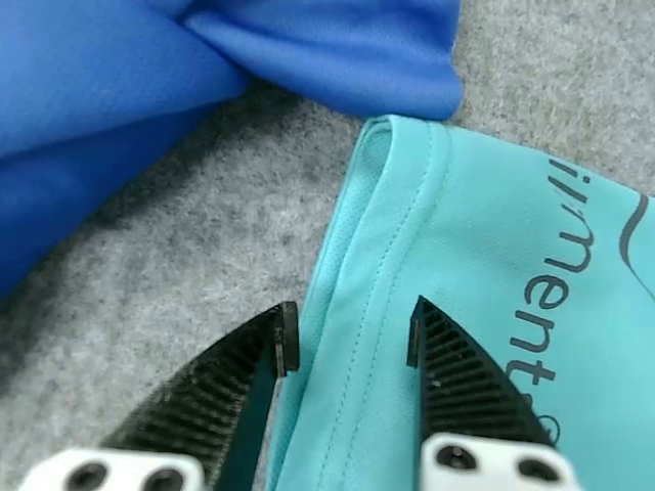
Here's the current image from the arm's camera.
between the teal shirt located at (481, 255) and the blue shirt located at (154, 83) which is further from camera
the teal shirt
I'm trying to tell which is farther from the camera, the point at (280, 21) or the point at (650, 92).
the point at (650, 92)
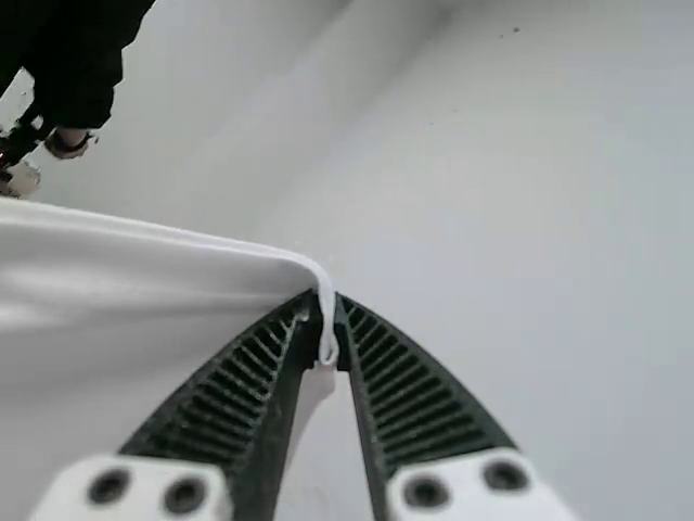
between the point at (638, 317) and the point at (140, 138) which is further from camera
the point at (140, 138)
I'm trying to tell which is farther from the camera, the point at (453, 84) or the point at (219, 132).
the point at (219, 132)
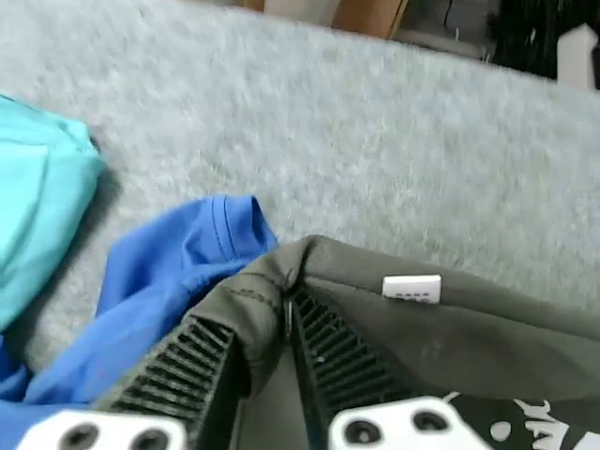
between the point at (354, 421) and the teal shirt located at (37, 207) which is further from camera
the teal shirt located at (37, 207)
